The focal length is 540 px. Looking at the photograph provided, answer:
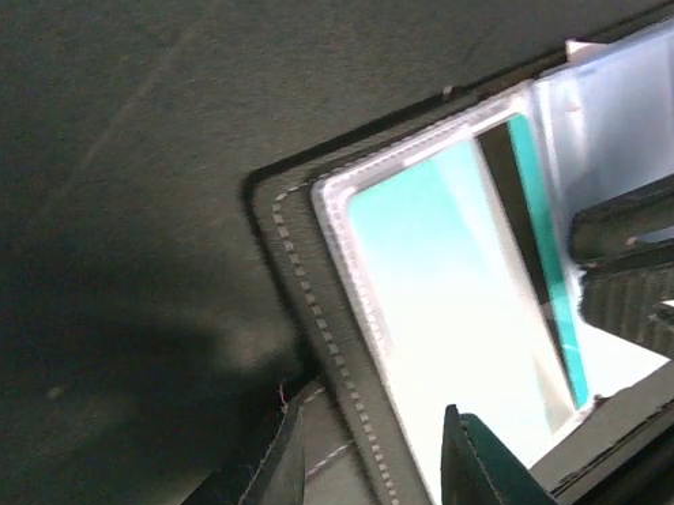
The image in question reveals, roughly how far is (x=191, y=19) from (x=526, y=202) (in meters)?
0.08

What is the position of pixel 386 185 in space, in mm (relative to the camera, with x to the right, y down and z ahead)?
(10, -13, 108)

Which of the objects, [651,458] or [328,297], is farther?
[651,458]

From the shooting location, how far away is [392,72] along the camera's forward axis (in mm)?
113

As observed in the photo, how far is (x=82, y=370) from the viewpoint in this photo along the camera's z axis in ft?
0.31

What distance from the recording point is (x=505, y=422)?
134 mm

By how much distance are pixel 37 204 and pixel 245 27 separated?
4.6 cm

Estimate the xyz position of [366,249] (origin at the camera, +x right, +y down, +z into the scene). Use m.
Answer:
(0.006, -0.001, 0.108)

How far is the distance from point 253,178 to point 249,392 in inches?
1.67

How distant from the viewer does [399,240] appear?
111mm

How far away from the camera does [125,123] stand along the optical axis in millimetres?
91

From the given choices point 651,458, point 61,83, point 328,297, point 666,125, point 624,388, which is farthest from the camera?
point 651,458

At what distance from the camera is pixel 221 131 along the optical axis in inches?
3.87

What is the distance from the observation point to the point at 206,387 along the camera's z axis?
0.341ft

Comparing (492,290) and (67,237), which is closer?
(67,237)

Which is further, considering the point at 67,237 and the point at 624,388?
the point at 624,388

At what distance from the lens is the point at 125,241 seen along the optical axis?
3.69 inches

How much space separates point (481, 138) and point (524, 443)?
0.08 metres

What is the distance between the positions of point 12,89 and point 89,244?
26 millimetres

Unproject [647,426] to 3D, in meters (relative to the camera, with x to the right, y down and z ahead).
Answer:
(0.127, 0.071, 0.210)

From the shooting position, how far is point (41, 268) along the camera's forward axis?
0.09 m

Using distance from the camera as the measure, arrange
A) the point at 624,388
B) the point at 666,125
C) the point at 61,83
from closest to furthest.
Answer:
the point at 61,83 < the point at 666,125 < the point at 624,388
